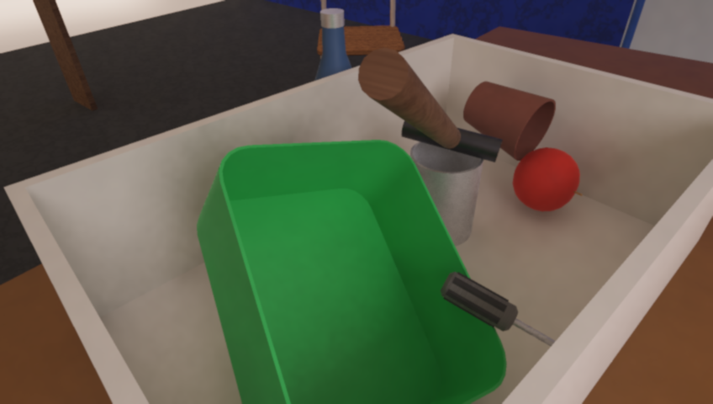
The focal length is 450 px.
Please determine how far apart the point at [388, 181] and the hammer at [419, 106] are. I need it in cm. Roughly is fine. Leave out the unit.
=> 18
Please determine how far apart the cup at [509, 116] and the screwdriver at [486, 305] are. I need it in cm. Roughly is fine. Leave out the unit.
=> 30
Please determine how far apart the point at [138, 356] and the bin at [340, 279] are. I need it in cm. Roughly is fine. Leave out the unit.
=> 21
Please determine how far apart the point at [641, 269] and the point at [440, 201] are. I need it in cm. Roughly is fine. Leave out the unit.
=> 24
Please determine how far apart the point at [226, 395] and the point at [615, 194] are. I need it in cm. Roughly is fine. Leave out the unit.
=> 53
